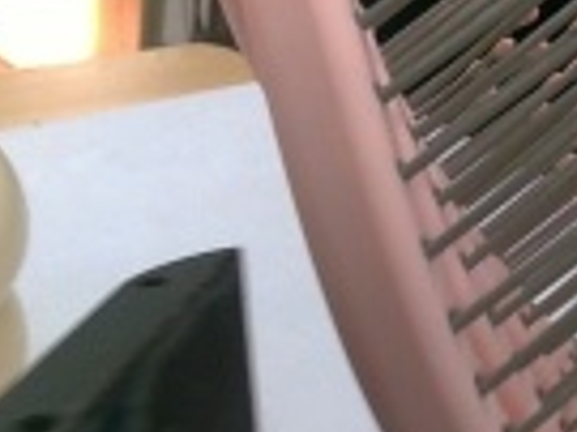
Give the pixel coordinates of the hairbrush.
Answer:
(450, 314)

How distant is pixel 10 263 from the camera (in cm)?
20.9

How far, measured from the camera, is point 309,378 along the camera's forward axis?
0.323 m

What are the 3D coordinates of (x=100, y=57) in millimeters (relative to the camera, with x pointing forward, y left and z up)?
(601, 106, 93)

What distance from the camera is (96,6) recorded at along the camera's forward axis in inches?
75.46

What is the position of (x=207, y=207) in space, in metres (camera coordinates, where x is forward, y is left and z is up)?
(0.417, 0.032, 0.003)

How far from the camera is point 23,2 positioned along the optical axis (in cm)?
205.4

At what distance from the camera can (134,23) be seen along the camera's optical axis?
191.4cm

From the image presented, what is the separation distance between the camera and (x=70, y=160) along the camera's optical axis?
439mm

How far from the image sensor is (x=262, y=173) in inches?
17.84

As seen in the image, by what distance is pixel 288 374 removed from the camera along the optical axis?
1.060ft
